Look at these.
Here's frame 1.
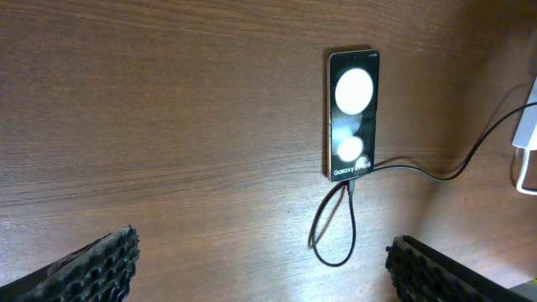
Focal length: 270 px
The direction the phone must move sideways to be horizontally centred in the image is left.
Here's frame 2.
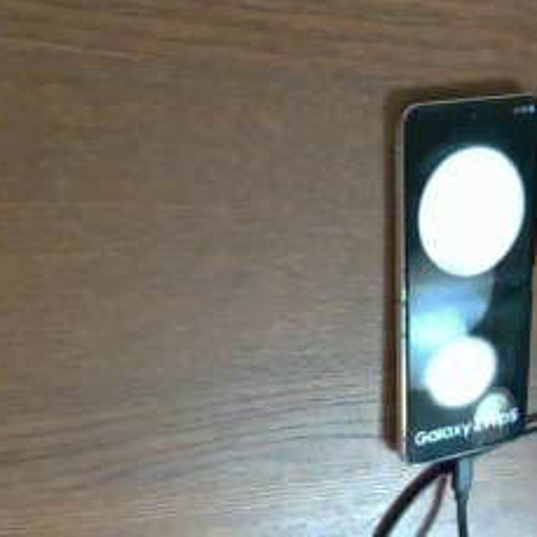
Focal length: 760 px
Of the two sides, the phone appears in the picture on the right.
